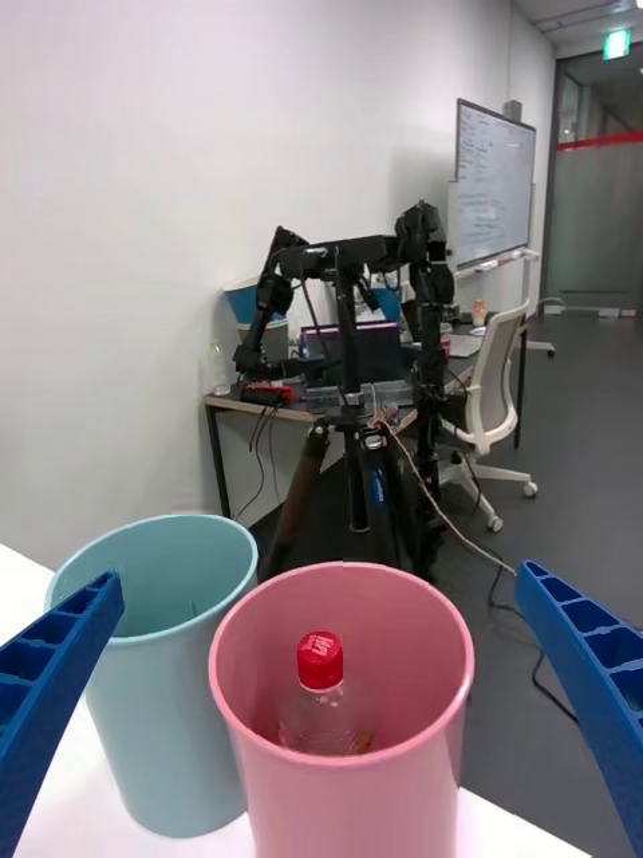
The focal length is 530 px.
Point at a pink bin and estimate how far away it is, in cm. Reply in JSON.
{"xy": [340, 770], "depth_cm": 25.7}
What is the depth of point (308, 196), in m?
2.34
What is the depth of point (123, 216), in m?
1.61
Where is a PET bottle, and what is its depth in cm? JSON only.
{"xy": [318, 704], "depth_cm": 34.3}
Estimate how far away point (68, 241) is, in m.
1.48
